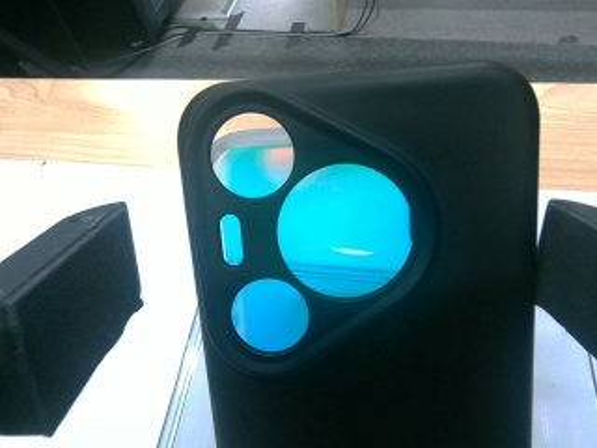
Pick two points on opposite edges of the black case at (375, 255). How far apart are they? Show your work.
Physical size ~ 7.1 cm
Endpoints: (193, 255), (534, 255)
Apparent size = 534 - 193 = 341 px
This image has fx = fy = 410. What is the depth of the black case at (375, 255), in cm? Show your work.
Depth = focal length * physical size / apparent size = 410 * 7.1 / 341 = 8.5 cm
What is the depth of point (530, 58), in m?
1.312
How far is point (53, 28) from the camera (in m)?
1.178
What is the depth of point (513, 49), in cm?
134.8
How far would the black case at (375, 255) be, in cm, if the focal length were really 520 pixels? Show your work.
Depth = focal length * physical size / apparent size = 520 * 7.1 / 341 = 10.8 cm
